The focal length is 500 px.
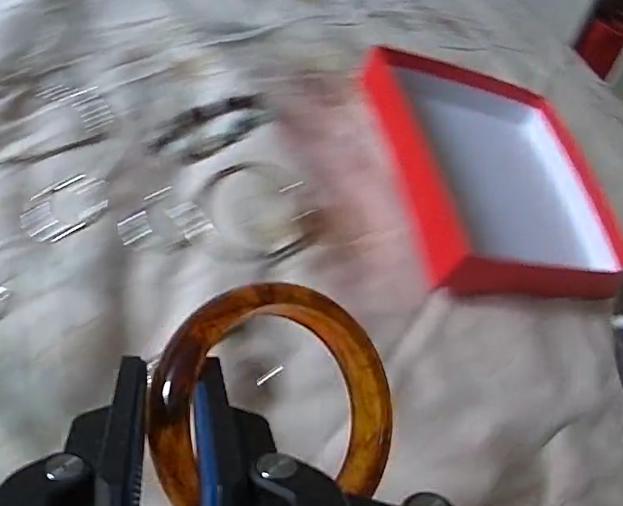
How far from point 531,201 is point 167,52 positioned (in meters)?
0.332

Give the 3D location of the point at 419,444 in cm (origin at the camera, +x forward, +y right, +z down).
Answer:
(24.7, 6.2, 9.9)

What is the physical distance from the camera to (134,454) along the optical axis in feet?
0.266

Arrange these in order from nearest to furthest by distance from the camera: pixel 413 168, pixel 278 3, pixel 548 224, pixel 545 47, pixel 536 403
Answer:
pixel 536 403
pixel 413 168
pixel 548 224
pixel 278 3
pixel 545 47

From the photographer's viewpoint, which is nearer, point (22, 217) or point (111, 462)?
point (111, 462)

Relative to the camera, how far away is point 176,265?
0.266 m

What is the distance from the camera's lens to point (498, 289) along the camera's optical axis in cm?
30.8

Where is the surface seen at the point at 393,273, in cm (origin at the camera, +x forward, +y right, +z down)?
(31.1, 5.2, 1.3)

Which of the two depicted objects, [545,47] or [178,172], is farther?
[545,47]

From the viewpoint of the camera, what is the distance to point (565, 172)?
42.9 cm

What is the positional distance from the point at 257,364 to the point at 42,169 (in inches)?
6.94

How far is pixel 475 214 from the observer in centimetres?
36.2

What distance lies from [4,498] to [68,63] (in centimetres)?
34.8

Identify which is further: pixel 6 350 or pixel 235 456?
pixel 6 350

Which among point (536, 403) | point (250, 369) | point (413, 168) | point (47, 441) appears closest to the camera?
point (47, 441)

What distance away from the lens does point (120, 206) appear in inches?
10.82

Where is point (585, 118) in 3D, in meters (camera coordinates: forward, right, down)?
(0.525, 0.345, -0.152)

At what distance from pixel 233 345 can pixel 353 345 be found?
11.9 centimetres

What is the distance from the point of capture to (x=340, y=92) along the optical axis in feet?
1.322

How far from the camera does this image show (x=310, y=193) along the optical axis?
12.49 inches

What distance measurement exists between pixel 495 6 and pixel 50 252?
0.772 m

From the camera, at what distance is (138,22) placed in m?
0.388

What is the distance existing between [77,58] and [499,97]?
0.380 metres
